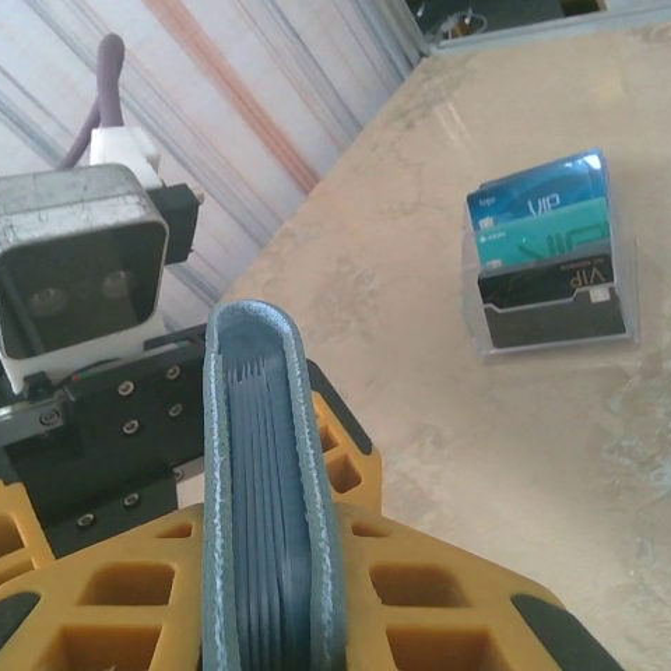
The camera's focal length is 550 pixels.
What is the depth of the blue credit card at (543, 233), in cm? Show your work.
Actual size: about 3.2 cm
Edges: (538, 215), (550, 258)
Size in pixels = sqrt((550 - 538)^2 + (258 - 215)^2) = 45 px
Depth = focal length * actual size / size in pixels = 550 * 3.2 / 45 = 39.1 cm
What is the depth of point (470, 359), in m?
0.43
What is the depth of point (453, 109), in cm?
65.4
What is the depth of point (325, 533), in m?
0.07
